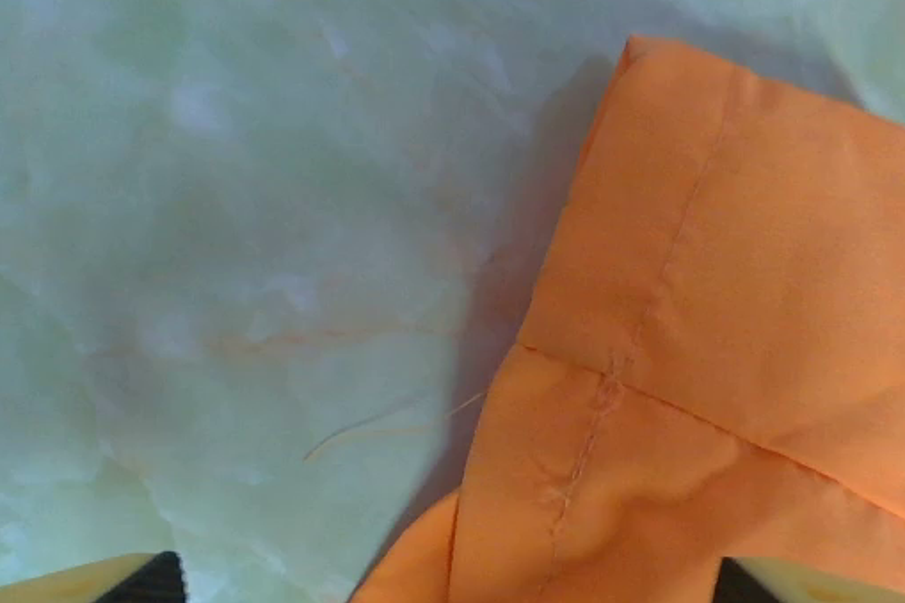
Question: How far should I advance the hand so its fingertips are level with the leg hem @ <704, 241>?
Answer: 46 mm in the pointing direction.

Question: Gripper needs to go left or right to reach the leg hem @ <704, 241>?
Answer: I'm going with right.

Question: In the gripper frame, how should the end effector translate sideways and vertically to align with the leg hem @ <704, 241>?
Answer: Move 45 mm to the right and 26 mm up.

